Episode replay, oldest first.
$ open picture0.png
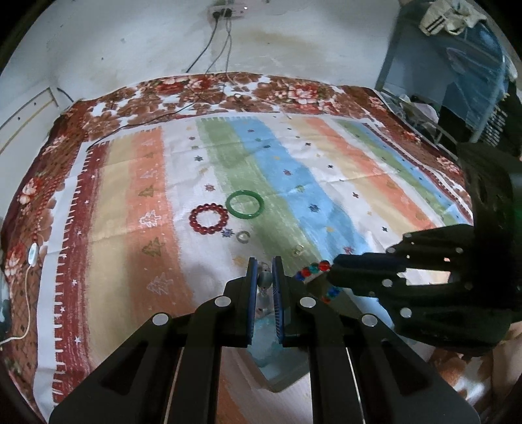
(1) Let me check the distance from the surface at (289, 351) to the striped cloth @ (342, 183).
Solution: 41.7 centimeters
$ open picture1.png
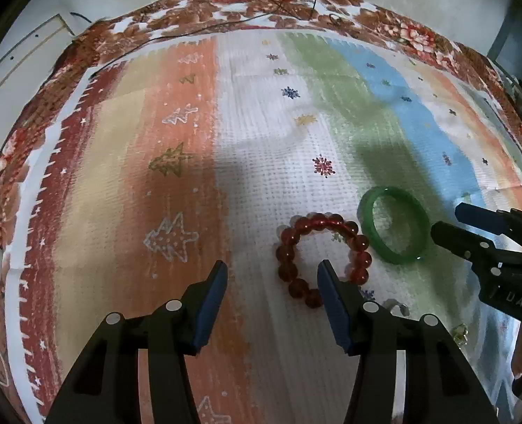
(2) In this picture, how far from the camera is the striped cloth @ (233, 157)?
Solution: 17.9 centimeters
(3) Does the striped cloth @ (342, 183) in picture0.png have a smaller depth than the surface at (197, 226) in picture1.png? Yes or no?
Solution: No
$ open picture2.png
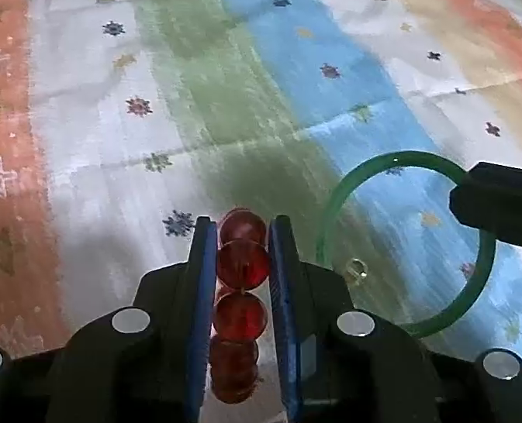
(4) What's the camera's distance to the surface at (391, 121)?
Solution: 42.8 centimeters
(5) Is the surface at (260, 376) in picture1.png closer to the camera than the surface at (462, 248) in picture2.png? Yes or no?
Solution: Yes
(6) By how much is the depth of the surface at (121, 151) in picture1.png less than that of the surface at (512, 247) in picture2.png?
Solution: 17.8 centimeters
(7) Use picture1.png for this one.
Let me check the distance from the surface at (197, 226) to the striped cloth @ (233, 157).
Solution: 6.7 centimeters
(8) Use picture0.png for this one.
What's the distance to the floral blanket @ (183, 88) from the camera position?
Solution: 75.0 centimeters
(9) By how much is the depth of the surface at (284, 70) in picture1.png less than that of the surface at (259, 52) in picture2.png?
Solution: 19.9 centimeters
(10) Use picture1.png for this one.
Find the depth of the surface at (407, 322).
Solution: 6.3 centimeters
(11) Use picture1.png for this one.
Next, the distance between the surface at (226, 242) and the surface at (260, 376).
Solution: 9.6 centimeters
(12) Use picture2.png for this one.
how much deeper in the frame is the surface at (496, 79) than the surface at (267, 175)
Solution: 13.0 centimeters
